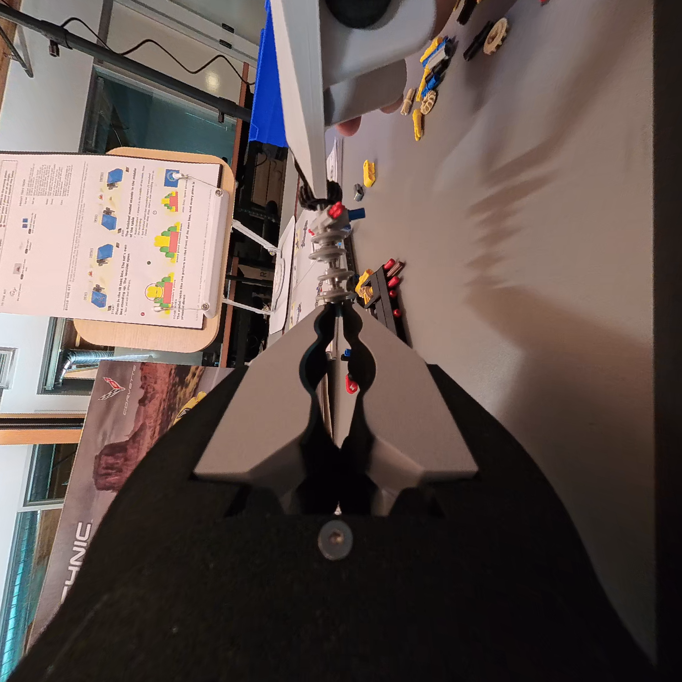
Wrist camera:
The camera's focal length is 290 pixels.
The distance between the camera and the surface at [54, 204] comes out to 489 mm.
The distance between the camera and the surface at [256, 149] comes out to 1858 mm.
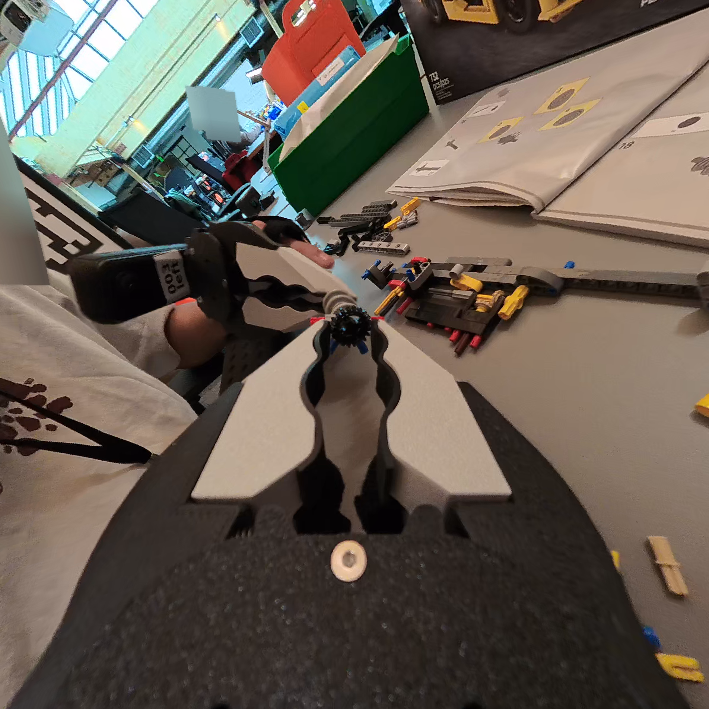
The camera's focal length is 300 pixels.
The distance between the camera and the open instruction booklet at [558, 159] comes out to 225 mm.
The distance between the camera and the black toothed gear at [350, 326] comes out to 145 mm.
